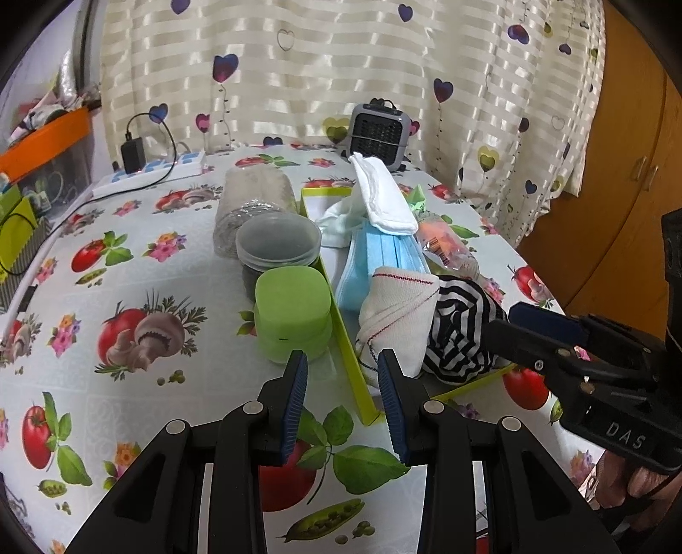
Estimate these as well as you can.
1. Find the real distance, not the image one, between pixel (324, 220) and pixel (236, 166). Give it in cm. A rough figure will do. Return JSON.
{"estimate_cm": 30}
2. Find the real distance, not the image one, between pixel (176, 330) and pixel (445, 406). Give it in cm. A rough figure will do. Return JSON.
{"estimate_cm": 21}
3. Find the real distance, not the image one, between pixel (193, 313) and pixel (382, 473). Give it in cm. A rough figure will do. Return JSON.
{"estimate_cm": 20}
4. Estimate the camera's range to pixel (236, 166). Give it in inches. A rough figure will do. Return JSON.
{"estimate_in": 17}
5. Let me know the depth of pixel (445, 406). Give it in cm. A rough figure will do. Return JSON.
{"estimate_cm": 8}
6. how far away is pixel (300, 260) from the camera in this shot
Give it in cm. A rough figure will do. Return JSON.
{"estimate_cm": 19}
